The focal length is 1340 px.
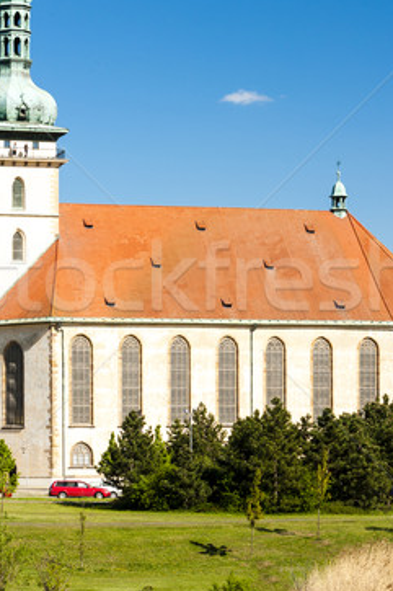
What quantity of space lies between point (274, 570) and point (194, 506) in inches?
575

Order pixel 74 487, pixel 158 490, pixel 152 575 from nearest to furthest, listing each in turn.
1. pixel 152 575
2. pixel 158 490
3. pixel 74 487

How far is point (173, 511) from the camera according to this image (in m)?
61.5

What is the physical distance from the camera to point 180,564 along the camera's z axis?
157 feet

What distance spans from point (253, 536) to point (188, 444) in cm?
1229

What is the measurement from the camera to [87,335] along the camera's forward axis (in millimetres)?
78754

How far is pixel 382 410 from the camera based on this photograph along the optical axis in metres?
69.6

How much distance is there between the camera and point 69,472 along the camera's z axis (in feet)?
255

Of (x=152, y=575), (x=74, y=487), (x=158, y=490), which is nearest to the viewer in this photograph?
(x=152, y=575)

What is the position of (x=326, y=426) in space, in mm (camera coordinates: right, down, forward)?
(6205, 6249, 63936)

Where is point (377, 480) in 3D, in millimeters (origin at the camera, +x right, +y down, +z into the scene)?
(8361, 8554, 62135)

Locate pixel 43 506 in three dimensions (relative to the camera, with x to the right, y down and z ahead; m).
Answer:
(-7.16, 9.86, 62.72)

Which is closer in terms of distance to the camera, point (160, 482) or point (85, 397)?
point (160, 482)

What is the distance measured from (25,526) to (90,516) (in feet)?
20.1

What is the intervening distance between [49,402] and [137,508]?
55.7 ft

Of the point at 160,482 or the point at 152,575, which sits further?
the point at 160,482

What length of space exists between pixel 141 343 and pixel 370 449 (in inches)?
814

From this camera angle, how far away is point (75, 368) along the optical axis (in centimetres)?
7859

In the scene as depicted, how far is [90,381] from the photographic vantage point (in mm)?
78791

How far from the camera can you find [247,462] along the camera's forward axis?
6115cm

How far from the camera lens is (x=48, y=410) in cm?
7792

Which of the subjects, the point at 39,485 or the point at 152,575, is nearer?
the point at 152,575

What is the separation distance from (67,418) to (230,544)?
2868cm
